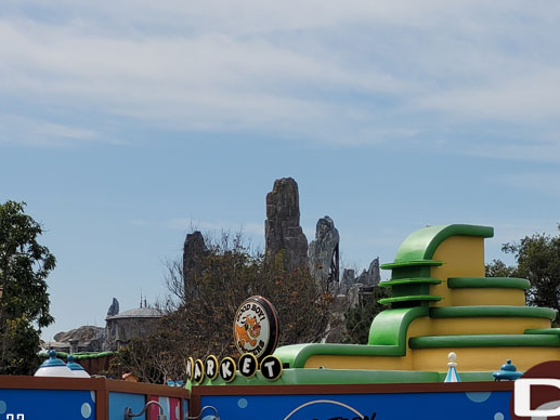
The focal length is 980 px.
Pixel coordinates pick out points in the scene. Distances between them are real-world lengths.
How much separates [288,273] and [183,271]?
33.8ft

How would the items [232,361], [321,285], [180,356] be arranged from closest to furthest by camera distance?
1. [232,361]
2. [180,356]
3. [321,285]

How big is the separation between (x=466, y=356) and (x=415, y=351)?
45.2 inches

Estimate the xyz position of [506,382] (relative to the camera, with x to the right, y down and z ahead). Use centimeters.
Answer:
(339, 259, 1459)

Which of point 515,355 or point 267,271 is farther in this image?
point 267,271

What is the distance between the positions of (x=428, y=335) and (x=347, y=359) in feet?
8.36

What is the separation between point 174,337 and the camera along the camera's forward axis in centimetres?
5330

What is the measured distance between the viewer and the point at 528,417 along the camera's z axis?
14.5 meters

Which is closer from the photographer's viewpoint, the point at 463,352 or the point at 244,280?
the point at 463,352

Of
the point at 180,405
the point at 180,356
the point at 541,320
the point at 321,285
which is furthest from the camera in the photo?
the point at 321,285

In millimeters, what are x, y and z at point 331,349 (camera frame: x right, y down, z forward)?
(1035, 2770, 19401)

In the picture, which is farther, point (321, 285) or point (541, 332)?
point (321, 285)

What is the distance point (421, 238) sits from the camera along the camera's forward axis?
876 inches

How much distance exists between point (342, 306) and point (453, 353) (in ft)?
165

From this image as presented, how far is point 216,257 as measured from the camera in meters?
55.6

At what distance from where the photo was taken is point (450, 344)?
2054 centimetres

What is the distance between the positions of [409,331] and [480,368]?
68.1 inches

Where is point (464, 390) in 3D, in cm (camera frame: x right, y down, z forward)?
(269, 263, 1422)

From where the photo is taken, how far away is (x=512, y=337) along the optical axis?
20396 mm

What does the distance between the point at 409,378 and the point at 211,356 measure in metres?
4.12

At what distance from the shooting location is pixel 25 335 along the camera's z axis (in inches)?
1960

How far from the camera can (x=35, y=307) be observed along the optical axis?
177 feet

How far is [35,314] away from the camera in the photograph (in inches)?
2133
